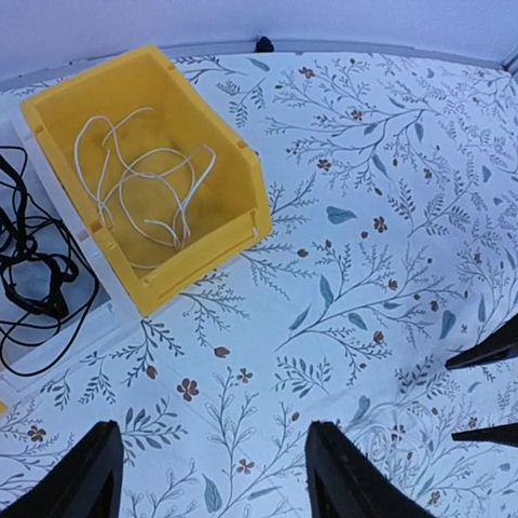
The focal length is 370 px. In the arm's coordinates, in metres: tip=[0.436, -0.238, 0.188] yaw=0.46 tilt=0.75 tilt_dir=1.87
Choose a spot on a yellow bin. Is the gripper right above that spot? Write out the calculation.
Yellow bin: at (126, 78)
Going straight down, the gripper lands at: (178, 390)
Error right in the picture ≈ -0.055 m
Error up in the picture ≈ 0.239 m
Picture right, in the arm's axes = (cos(yaw), sin(yaw)) = (cos(0.46), sin(0.46)) = (0.896, 0.444)
Picture up, in the arm's axes = (-sin(yaw), cos(yaw)) = (-0.444, 0.896)
Move = error right × picture right + error up × picture up = -0.055 × (0.896, 0.444) + 0.239 × (-0.444, 0.896) = (-0.155, 0.190) m
Goal = tip + move = (0.436, -0.238) + (-0.155, 0.190) = (0.281, -0.048) m
Distance to move = √((-0.155)² + 0.190²) = 0.245 m
Lined up (within 0.02 m)? 0.245 ≥ 0.02, so no
